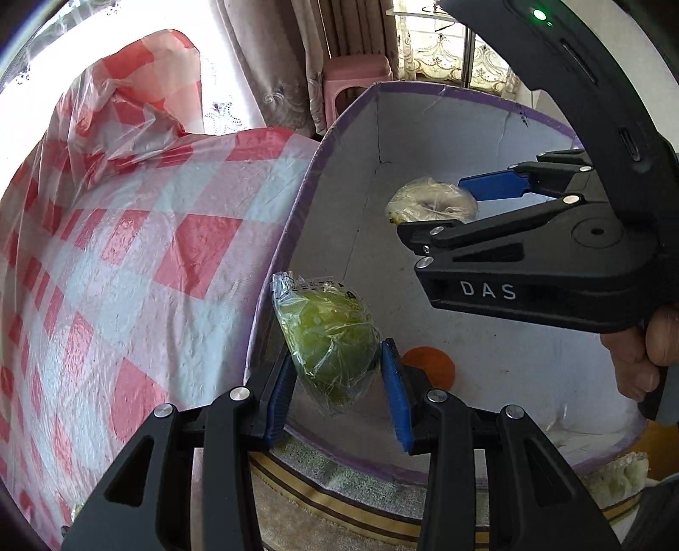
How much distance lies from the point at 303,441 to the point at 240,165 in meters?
0.191

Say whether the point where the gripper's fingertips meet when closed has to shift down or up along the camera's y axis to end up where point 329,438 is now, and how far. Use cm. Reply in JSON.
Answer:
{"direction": "down", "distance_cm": 3.6}

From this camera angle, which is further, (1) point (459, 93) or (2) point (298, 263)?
(1) point (459, 93)

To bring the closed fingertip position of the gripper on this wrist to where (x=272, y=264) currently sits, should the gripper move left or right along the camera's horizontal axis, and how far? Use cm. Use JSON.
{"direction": "left", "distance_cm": 3.4}

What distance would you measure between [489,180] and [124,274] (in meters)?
0.274

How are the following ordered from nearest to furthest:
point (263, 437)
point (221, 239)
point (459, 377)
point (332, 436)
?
point (263, 437)
point (332, 436)
point (221, 239)
point (459, 377)

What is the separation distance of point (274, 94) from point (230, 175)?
2.930 ft

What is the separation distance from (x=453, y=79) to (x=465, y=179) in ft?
5.577

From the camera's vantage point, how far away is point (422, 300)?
228 millimetres

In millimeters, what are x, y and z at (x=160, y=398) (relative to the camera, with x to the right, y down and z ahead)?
(-101, 66, 110)

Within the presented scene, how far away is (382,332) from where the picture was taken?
220mm

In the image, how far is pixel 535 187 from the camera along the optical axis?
11.6 centimetres

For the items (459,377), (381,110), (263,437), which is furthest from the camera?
(381,110)

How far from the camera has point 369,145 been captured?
25.6 cm

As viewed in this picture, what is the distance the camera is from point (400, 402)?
7.5cm

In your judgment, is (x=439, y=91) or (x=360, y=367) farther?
(x=439, y=91)

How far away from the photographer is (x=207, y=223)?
157mm

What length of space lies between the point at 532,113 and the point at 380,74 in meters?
0.834

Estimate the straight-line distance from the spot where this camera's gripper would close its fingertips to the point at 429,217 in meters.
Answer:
0.097

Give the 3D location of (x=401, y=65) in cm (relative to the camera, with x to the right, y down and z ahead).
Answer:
(34.8, -124.4, 109.4)

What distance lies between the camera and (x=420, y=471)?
0.291 feet

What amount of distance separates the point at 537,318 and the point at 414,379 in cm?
4.7

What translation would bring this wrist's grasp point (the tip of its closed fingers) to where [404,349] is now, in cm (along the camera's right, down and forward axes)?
(5.3, 2.2, 8.1)

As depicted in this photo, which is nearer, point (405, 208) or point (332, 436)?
point (332, 436)

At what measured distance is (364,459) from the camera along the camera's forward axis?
91 mm

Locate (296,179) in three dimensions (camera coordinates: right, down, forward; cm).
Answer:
(-2.9, -6.7, 16.1)

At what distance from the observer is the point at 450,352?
0.204 m
